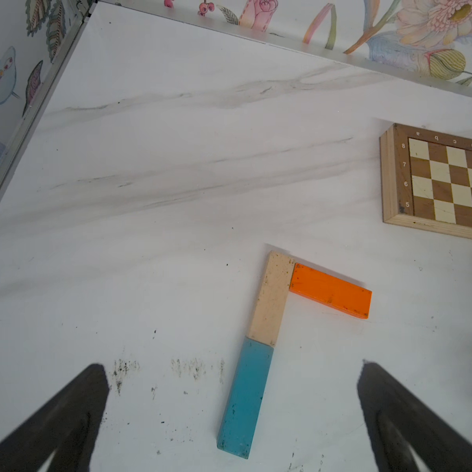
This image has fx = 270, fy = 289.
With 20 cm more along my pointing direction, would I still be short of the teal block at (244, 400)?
nope
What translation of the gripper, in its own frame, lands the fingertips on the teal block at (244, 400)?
right 1.0 cm, then down 15.5 cm, then forward 9.0 cm
